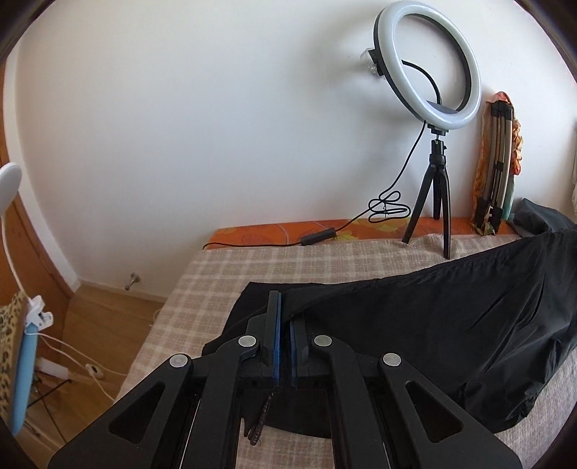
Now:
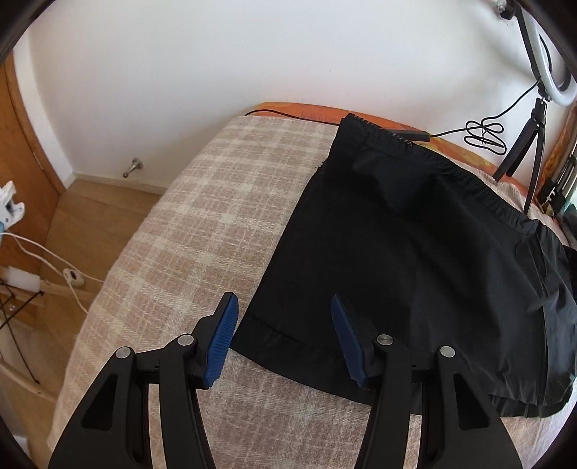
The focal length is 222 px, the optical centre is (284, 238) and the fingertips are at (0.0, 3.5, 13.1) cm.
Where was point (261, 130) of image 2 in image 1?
[212, 263]
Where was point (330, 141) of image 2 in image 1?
[255, 267]
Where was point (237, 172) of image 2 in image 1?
[196, 302]
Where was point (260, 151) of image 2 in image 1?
[210, 283]
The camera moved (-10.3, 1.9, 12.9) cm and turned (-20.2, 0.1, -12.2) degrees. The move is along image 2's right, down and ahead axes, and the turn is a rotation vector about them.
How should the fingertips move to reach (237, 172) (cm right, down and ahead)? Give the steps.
Match in image 1: (196, 302)
Lens distortion: too large to triangulate
Depth by eye ≈ 21.6 cm
Right of the camera ≈ -4.7 cm
Down from the camera ≈ -6.8 cm
From the fingertips = (right, down, depth) − fingertips = (-4.7, -6.8, 21.6) − (0.0, 3.5, 13.1) = (-4.7, -10.3, 8.5) cm
Between the fingers? no
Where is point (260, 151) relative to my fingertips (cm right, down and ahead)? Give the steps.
Match in image 1: (210, 283)
Lens distortion: too large to triangulate
Depth by eye ≈ 23.8 cm
Right of the camera ≈ -2.6 cm
Down from the camera ≈ -9.9 cm
From the fingertips = (right, down, depth) − fingertips = (-2.6, -9.9, 23.8) − (0.0, 3.5, 13.1) = (-2.6, -13.4, 10.7) cm
Between the fingers? no
